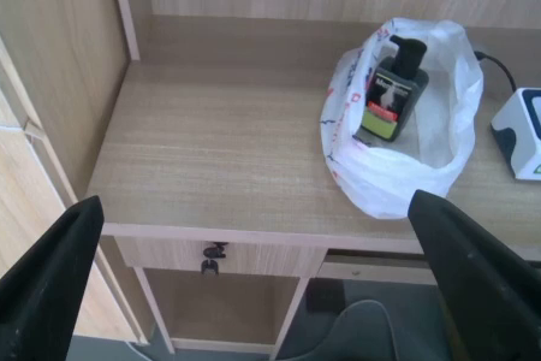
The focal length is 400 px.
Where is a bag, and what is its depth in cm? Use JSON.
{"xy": [379, 169], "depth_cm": 43.6}
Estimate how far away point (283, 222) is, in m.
0.489
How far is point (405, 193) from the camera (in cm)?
45.1
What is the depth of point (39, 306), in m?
0.087
